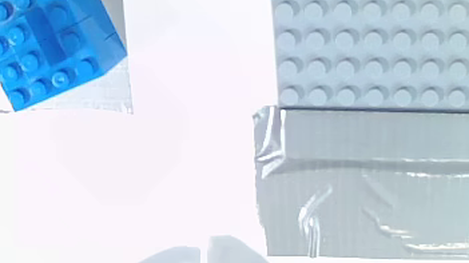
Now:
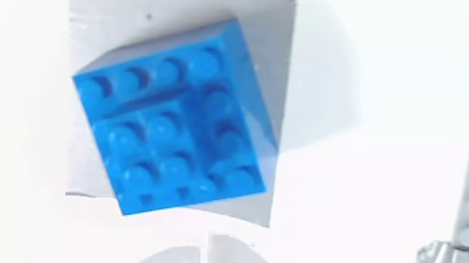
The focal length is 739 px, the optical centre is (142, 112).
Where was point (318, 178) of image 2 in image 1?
[159, 67]
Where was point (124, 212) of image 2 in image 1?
[15, 109]
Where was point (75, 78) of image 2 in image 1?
out of view
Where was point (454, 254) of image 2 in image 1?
[282, 113]
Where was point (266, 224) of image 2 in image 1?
[131, 110]
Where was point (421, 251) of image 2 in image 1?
[255, 116]
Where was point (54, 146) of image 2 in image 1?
out of view
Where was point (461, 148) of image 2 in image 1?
[264, 26]
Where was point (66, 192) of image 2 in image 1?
out of view
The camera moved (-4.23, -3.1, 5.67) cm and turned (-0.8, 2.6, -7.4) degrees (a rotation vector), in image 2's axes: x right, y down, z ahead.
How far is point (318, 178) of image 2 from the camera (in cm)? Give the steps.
Same point in image 1: (159, 67)
Lens distortion: too large to triangulate
Estimated depth: about 16.0 cm
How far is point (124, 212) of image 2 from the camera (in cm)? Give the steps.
Same point in image 1: (15, 109)
Lens distortion: small
With the camera's turn undone = (15, 109) rotated by (0.8, -2.6, 7.4) degrees = (-18, 80)
Disparity in x = -18 - 124 = -142 px
Pixels from centre = -18 - 142 = -160 px
Depth = (focal length * move right - pixels from centre * move ahead) / disparity = (739 * (-4.23) - (-160) * 5.67) / (-142) = (-3125.97 - (-907.2)) / (-142) = -2218.77 / (-142) = 15.6 cm
